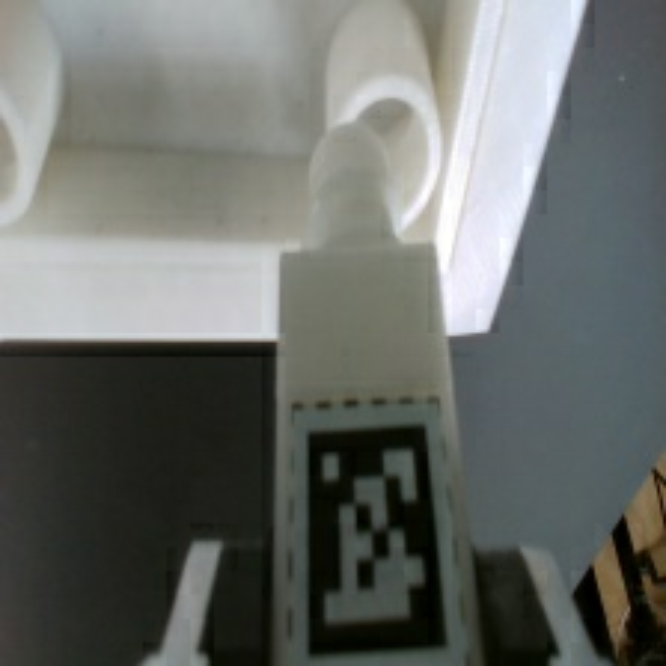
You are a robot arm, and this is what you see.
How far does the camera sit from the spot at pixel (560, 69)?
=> 4.9 inches
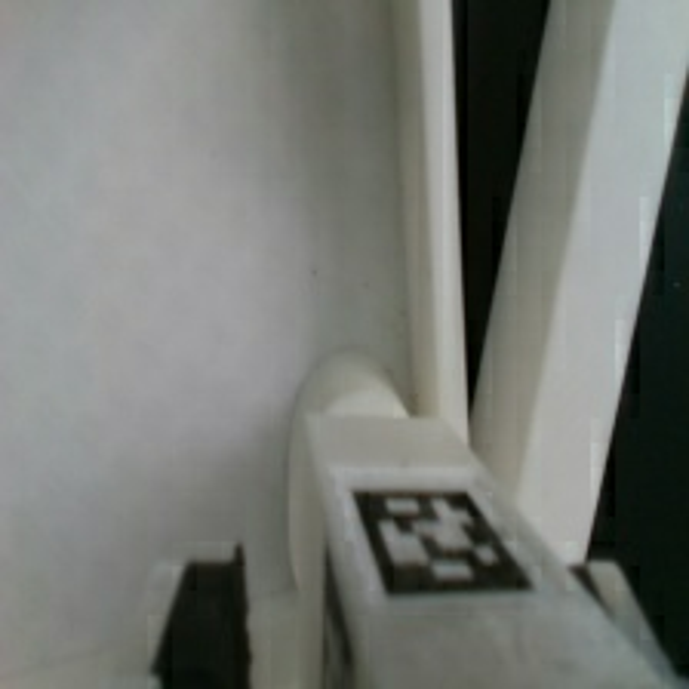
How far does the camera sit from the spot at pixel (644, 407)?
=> 5.9 inches
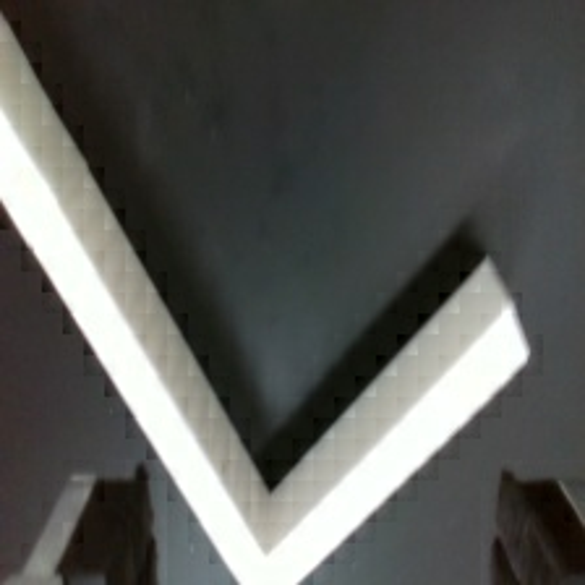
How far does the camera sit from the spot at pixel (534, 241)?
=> 8.7 inches
